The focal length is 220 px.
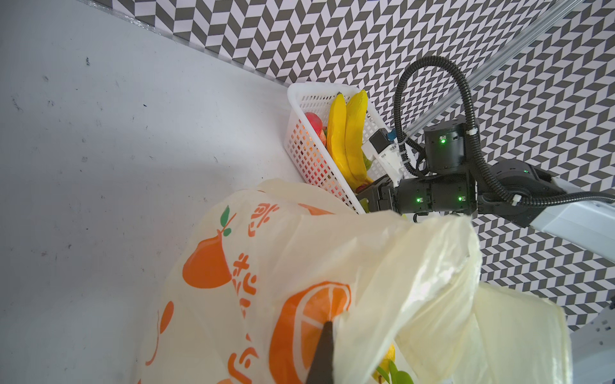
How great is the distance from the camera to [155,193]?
267mm

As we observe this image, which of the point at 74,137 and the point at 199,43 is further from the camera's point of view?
the point at 199,43

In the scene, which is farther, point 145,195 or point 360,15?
point 360,15

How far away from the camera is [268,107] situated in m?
0.458

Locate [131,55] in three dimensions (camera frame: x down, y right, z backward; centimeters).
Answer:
(-21.5, -29.6, -32.0)

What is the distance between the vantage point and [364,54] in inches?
21.42

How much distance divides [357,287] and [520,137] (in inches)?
33.88

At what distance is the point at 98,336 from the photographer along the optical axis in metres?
0.195

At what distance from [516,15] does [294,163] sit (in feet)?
2.317

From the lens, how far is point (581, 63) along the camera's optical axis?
57.5 cm

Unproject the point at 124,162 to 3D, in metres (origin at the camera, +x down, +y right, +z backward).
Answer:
(-0.054, -0.251, -0.260)

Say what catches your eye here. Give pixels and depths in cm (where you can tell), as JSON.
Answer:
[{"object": "white basket", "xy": [299, 142], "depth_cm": 37.5}, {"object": "pale-yellow plastic bag", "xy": [282, 266]}]

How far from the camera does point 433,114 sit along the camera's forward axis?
2.737ft

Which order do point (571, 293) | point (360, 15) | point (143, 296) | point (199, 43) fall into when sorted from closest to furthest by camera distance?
point (143, 296) < point (199, 43) < point (360, 15) < point (571, 293)

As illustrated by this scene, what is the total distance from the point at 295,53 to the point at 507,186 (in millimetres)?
480

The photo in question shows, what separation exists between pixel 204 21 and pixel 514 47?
0.841 meters

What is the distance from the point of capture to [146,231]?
0.247 metres

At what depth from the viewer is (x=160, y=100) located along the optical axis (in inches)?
12.55
